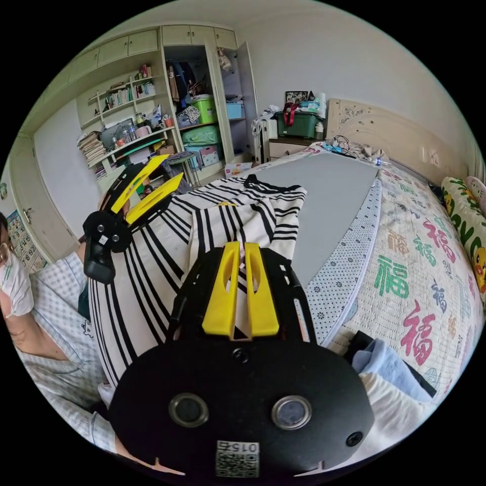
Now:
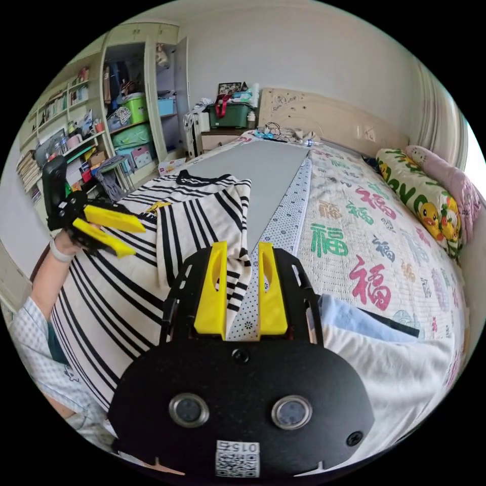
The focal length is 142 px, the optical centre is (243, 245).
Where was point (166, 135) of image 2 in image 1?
[234, 138]
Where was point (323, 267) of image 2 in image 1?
[382, 307]
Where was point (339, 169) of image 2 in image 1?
[407, 195]
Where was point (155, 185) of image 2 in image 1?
[222, 185]
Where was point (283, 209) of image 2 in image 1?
[352, 233]
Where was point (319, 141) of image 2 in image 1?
[387, 161]
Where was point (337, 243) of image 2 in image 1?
[400, 283]
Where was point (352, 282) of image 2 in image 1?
[404, 329]
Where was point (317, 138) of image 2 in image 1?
[385, 158]
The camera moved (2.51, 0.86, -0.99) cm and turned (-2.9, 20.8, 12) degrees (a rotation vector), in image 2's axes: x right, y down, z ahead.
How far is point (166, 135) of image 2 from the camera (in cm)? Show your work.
Same point in image 1: (234, 138)
Lens distortion: too large to triangulate
Depth ≈ 173.7 cm
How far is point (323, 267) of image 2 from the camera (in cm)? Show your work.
Same point in image 1: (382, 307)
Lens distortion: too large to triangulate
Depth ≈ 24.1 cm
